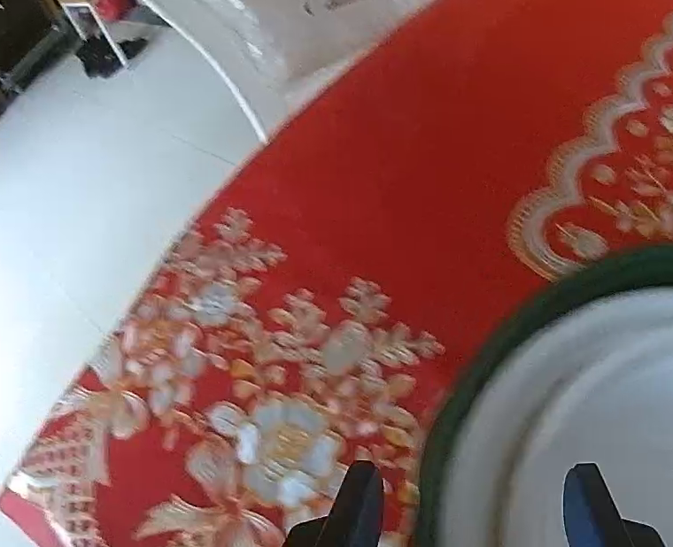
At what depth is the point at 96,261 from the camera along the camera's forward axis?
1500 millimetres

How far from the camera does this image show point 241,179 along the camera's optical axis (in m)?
0.33

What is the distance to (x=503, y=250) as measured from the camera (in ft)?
0.81

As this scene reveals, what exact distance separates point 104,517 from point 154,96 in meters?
1.92

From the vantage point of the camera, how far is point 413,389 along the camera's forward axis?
0.741 feet

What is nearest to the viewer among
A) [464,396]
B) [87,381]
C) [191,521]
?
[464,396]

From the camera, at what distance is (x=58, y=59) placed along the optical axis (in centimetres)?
256.0

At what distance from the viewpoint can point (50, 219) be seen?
1.73 m

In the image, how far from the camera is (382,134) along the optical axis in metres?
0.32

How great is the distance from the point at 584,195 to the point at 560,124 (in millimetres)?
55

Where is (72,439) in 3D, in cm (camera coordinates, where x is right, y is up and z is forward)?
(-15.3, -8.4, 27.2)

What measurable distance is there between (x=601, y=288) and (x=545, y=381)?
0.03m

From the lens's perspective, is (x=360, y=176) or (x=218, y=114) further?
(x=218, y=114)

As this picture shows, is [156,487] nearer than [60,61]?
Yes

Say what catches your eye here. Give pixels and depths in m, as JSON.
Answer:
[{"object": "red tablecloth", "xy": [443, 142], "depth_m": 0.298}]

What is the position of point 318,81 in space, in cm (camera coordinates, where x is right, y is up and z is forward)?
(-3.5, 26.6, 73.4)

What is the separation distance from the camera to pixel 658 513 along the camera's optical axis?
5.26 inches

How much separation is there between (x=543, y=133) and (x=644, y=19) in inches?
6.12
